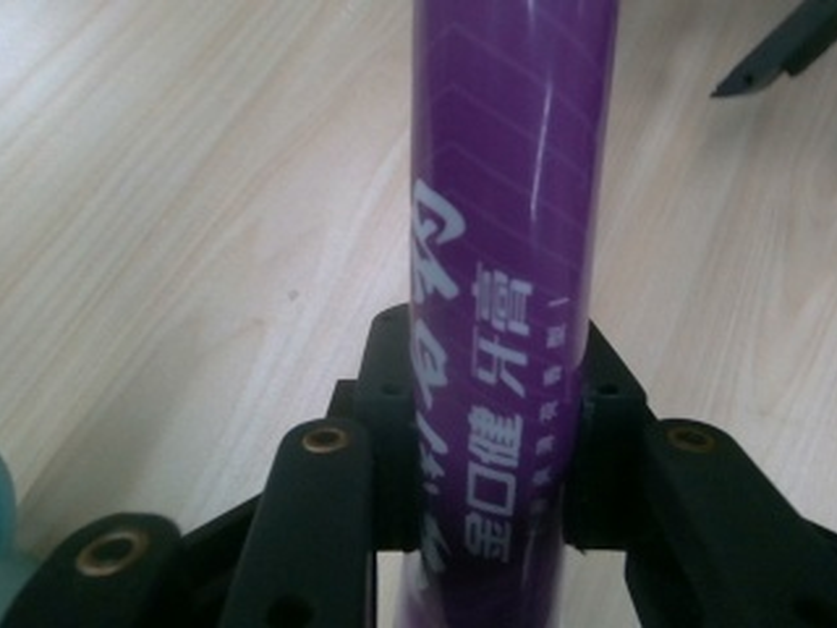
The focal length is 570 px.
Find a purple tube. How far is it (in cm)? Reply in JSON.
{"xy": [513, 58], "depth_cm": 5.8}
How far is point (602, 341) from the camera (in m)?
0.09
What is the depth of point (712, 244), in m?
0.21
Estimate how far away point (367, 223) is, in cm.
20.9
